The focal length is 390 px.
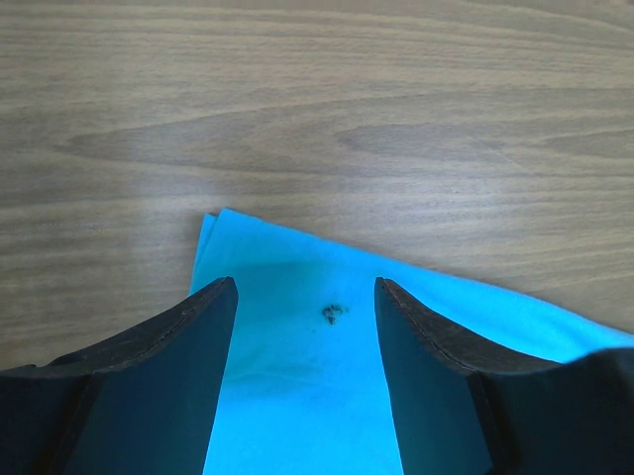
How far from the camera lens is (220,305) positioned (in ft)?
0.420

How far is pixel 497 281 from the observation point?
209 mm

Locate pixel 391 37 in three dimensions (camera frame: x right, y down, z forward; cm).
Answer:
(3.4, -9.8, 18.3)

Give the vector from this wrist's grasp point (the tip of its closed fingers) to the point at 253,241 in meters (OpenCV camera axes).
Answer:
(-0.025, -0.017, 0.031)

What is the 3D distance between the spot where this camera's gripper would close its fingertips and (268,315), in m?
0.045

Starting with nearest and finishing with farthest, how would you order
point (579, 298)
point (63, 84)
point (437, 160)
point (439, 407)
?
1. point (439, 407)
2. point (63, 84)
3. point (437, 160)
4. point (579, 298)

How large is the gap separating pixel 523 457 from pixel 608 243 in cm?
22.2

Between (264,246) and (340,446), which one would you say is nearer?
(264,246)

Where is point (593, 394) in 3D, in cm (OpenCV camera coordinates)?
(2.6, 1.4, 3.6)

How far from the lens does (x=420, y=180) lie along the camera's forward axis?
0.195 meters

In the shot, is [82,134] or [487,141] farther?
[487,141]

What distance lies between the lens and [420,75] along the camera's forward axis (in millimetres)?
188

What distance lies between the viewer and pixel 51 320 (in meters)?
0.171

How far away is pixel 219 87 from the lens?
172mm

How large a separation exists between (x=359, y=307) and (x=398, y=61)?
121 mm

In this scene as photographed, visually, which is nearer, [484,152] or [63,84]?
[63,84]

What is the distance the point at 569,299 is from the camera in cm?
21.9

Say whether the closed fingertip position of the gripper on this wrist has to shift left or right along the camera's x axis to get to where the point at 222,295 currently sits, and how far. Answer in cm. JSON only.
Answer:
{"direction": "left", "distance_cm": 2.7}

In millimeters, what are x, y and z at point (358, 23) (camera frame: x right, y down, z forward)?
(18, -103, 180)

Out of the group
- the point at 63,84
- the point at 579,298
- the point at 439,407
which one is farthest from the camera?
the point at 579,298

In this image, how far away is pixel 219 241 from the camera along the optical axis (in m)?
0.178

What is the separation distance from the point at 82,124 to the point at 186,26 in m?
0.061

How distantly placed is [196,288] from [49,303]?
64 millimetres

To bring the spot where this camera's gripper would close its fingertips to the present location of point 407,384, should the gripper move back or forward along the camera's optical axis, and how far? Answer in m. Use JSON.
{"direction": "back", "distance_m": 0.054}

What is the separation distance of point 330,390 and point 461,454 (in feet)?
0.450

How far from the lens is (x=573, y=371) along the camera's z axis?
3.9 cm

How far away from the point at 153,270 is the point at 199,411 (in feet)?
0.291
